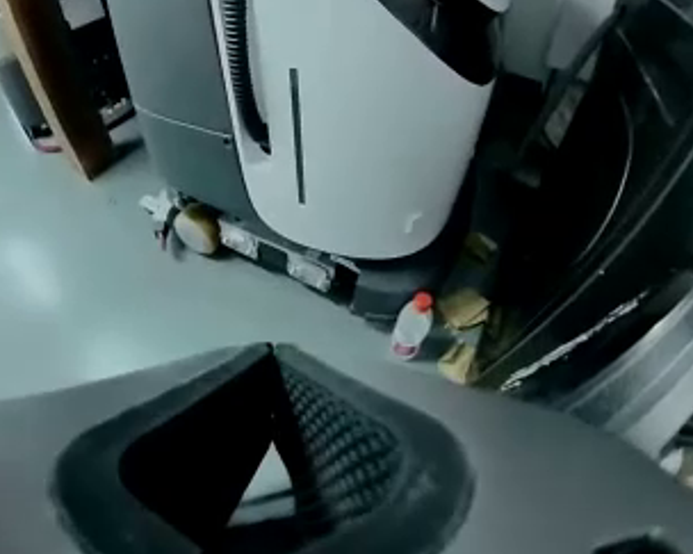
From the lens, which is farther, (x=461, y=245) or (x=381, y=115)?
(x=461, y=245)

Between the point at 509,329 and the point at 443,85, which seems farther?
the point at 509,329

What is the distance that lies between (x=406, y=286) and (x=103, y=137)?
3.750 ft

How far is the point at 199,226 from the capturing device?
0.810m

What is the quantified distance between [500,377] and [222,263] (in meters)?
0.694

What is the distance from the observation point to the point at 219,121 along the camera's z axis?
47.8cm

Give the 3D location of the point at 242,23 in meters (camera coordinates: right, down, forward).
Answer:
(-0.121, -0.305, 0.329)

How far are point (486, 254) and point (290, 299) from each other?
0.550 m

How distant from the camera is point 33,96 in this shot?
2.682 ft

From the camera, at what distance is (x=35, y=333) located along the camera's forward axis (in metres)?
0.740

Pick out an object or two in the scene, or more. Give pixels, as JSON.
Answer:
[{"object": "door", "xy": [641, 343]}]

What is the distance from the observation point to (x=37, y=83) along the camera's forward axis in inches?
26.04

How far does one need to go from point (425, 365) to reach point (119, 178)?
3.637ft

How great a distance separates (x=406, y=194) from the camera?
52.5 cm

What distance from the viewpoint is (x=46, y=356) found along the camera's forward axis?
72.2 centimetres

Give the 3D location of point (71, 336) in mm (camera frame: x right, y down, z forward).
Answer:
(-699, 201, 758)

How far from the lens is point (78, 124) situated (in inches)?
33.98

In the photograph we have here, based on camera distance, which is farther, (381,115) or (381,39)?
(381,115)
